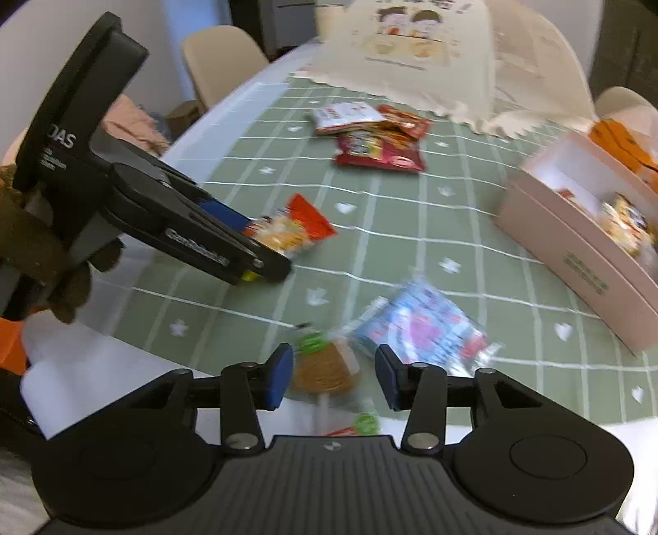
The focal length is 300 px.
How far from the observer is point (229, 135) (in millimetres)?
385

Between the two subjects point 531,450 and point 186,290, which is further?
point 186,290

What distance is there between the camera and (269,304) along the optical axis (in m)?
0.220

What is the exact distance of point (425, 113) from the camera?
1.316ft

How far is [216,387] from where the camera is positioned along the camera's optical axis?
0.082 m

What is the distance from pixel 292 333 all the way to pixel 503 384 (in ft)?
0.496

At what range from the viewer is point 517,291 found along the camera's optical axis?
21.6 cm

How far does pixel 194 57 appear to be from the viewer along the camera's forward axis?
0.738 m

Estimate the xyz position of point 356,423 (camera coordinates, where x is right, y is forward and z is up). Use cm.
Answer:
(1.4, 16.9, -8.7)

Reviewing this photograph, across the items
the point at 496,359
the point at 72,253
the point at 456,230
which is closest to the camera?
the point at 72,253

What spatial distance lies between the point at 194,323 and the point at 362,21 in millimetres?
573

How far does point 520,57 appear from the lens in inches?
19.35

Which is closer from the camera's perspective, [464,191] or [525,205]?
[525,205]

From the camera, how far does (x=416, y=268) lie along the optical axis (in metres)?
0.235

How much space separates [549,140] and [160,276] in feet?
1.869

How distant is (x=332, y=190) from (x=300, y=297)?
4.91 inches

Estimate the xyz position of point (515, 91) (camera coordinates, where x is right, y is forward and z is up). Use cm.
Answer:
(41.2, 50.6, 41.8)

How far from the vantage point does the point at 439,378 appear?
8.4 cm

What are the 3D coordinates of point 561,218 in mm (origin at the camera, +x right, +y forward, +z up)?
(184, 194, 47)

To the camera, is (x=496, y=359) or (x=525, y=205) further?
(x=525, y=205)

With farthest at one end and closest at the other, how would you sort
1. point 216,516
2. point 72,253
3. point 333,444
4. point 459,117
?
point 459,117
point 72,253
point 333,444
point 216,516

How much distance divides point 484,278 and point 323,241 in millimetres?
136

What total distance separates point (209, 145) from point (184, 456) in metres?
0.417
